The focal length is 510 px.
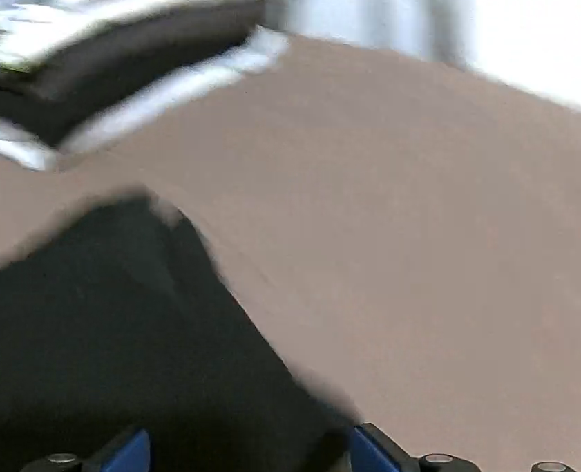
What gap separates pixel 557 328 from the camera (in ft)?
0.886

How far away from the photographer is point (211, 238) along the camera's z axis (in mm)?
354

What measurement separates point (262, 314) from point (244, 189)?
0.143 meters

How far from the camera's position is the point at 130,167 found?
45.5 cm

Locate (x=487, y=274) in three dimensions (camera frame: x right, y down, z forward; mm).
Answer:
(125, 21, 312)

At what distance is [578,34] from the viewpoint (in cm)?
64.8

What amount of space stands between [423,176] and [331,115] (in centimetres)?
14.4

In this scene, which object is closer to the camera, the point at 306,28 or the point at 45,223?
the point at 45,223

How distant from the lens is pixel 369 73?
614mm

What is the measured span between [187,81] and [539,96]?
1.346ft

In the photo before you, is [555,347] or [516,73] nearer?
[555,347]

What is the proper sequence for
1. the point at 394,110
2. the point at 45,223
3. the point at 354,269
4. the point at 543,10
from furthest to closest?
the point at 543,10 → the point at 394,110 → the point at 45,223 → the point at 354,269

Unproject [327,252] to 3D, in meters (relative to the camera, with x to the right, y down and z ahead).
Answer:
(0.024, 0.011, 0.335)

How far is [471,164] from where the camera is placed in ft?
1.389

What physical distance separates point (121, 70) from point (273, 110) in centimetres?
16.0

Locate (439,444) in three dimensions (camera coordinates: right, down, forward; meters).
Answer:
(0.069, 0.092, 0.214)

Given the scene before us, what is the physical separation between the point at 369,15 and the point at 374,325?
780mm

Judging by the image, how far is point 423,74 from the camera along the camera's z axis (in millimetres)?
607

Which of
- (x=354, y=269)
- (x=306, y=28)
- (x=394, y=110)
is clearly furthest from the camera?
(x=306, y=28)

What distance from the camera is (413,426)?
22.3cm

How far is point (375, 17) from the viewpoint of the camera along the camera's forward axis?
892 mm

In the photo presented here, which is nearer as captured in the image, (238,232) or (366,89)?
(238,232)

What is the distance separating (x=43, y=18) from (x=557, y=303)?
1.559 ft
